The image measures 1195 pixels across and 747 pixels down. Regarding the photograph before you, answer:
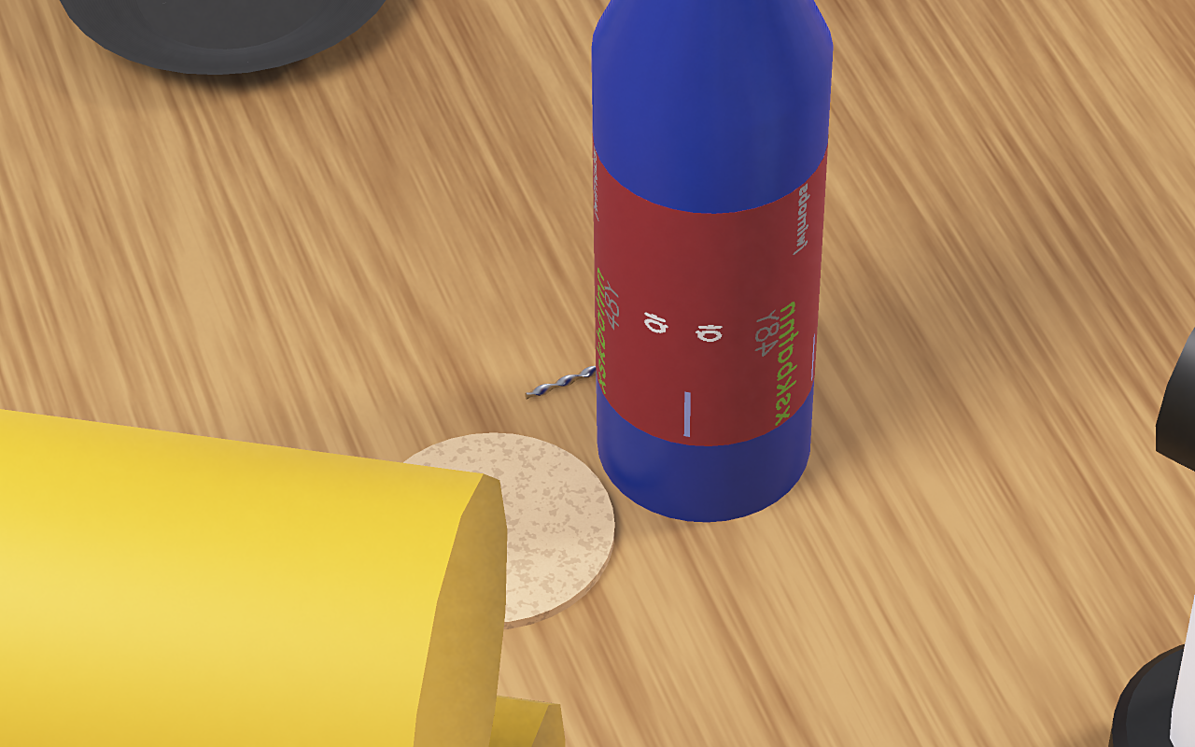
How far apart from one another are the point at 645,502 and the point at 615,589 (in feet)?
0.124

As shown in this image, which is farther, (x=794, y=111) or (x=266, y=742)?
(x=794, y=111)

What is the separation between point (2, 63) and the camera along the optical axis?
1305 millimetres

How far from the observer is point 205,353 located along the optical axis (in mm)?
1196

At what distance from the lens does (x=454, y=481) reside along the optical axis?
71.5 centimetres

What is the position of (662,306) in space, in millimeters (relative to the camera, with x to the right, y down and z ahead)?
(21, -22, 1065)

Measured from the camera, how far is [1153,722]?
103.5cm

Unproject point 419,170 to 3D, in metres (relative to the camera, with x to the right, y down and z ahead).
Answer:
(-0.068, -0.078, 1.261)

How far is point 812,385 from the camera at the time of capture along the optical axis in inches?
44.51

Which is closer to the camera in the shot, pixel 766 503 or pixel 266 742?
pixel 266 742

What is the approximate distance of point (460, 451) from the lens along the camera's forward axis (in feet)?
3.797

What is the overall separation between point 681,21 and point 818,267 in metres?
0.127

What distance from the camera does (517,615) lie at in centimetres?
110.7

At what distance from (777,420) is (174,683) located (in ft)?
1.505

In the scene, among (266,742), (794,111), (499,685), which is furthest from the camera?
(499,685)

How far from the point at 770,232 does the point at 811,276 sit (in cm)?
4.2

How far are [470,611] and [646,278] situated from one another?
0.345 meters

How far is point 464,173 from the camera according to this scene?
126.0 cm

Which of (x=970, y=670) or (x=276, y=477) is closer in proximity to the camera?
(x=276, y=477)

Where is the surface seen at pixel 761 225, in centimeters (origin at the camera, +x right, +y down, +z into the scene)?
(5.2, -4.7, 103.8)

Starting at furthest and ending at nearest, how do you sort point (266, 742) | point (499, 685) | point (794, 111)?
point (499, 685) → point (794, 111) → point (266, 742)

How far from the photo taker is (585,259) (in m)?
1.228

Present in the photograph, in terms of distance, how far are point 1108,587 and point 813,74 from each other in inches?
8.81
